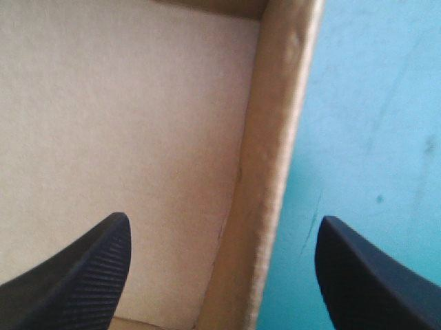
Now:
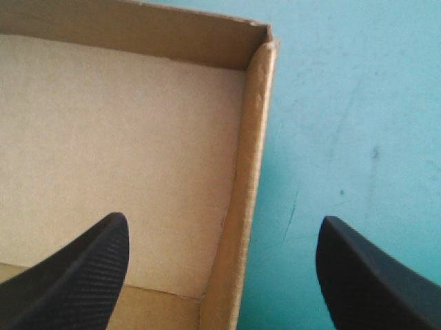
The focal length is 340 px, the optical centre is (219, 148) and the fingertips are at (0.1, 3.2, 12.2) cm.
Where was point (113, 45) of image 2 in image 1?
out of view
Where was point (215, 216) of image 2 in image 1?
[210, 227]
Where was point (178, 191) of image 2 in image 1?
[162, 192]
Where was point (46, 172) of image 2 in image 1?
out of view
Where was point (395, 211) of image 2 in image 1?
out of view
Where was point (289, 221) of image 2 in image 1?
[308, 234]
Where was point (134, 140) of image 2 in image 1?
[103, 120]
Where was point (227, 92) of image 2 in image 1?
[232, 52]
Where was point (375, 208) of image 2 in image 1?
[422, 221]
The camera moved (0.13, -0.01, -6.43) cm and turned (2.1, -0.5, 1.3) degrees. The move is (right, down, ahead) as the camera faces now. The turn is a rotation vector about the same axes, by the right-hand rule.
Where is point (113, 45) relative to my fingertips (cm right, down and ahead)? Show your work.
Match in image 1: out of view, so can't triangulate
Depth by eye ≈ 23.8 cm
Right of the camera = (x − centre x) × depth ÷ focal length = (113 − 219) × 23.8 ÷ 340 = -7.4 cm
Down from the camera = (y − centre y) × depth ÷ focal length = (45 − 148) × 23.8 ÷ 340 = -7.2 cm
From the fingertips = (right, down, depth) − fingertips = (-7.4, -7.2, 23.8) − (0.1, 3.2, 12.2) = (-7.5, -10.4, 11.6) cm
Would the fingertips close on that exact spot? no
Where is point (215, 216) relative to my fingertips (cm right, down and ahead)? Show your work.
Match in image 1: (210, 227)
Lens distortion: small
With the camera's turn undone = (210, 227) rotated by (-2.1, 0.5, -1.3) degrees = (215, 240)
Disparity in y = 240 − 216 = 24 px
Pixels from centre = 240 − 148 = 92 px
Depth = (focal length × move down − pixels from centre × move ahead) ÷ disparity = (340 × (-0.01) − 92 × (-6.43)) ÷ 24 = (-3.4 − (-591.56)) ÷ 24 = 588.16 ÷ 24 = 24.5 cm
Right of the camera = (x − centre x) × depth ÷ focal length = (215 − 219) × 24.5 ÷ 340 = -0.3 cm
Down from the camera = (y − centre y) × depth ÷ focal length = (216 − 148) × 24.5 ÷ 340 = 4.9 cm
From the fingertips = (right, down, depth) − fingertips = (-0.3, 4.9, 24.5) − (0.1, 3.2, 12.2) = (-0.4, 1.7, 12.3) cm
Would the fingertips close on that exact spot? no
